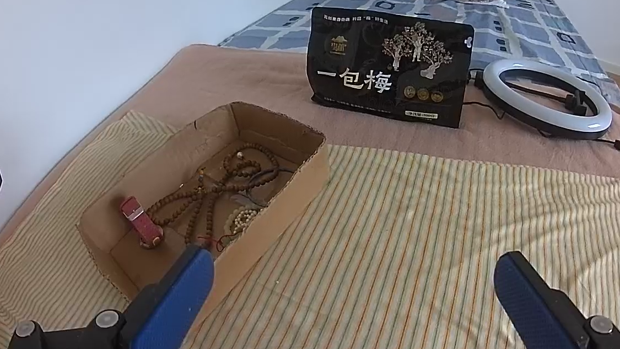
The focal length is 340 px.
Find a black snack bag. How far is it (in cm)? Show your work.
Position in the image: (380, 64)
Edges: (380, 115), (394, 14)
Apparent size = √((394 − 380)² + (115 − 14)²) = 102 px
Physical size ≈ 14.8 cm
Depth = focal length × physical size / apparent size = 340 × 14.8 / 102 = 49.3 cm
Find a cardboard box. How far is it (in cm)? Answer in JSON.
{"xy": [205, 141], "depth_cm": 41.4}
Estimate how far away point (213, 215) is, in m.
0.352
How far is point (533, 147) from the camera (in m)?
0.437
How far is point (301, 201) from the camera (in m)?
0.348
